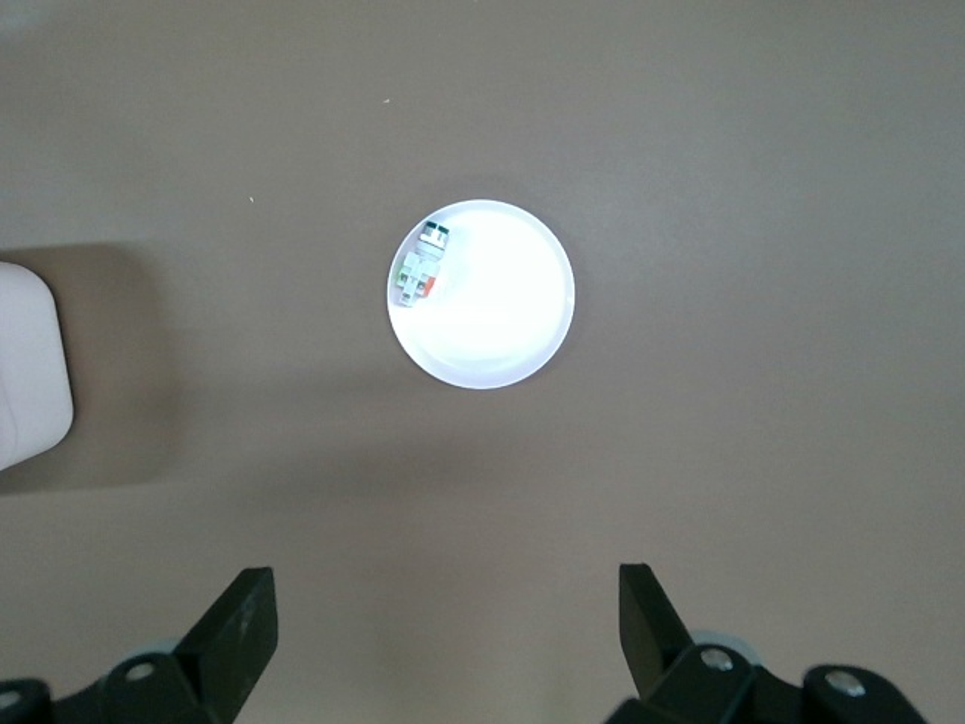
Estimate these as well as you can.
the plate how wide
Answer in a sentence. For the plate, the width is 7.2 inches.
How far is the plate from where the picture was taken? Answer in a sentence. From the look of it, the plate is 23.3 inches from the camera.
